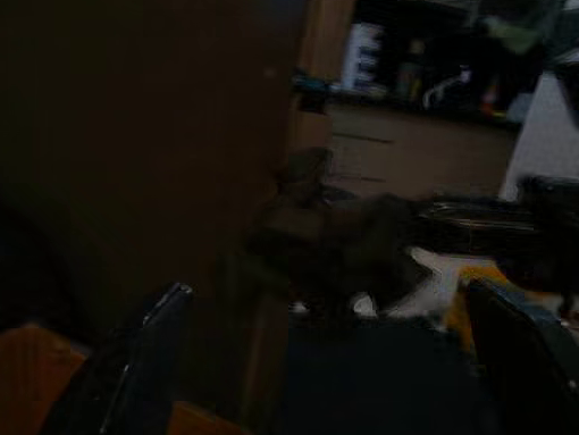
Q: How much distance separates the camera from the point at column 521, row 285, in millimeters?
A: That's 220 millimeters.
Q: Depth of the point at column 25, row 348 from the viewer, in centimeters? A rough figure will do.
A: Maybe 53 centimeters.
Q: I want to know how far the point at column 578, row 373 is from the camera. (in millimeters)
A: 73 millimeters from the camera.
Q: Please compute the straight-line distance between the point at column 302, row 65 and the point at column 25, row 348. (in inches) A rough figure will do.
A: Looks like 19 inches.
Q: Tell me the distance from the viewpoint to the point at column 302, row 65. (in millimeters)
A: I'd say 633 millimeters.
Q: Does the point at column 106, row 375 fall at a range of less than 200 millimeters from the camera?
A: yes
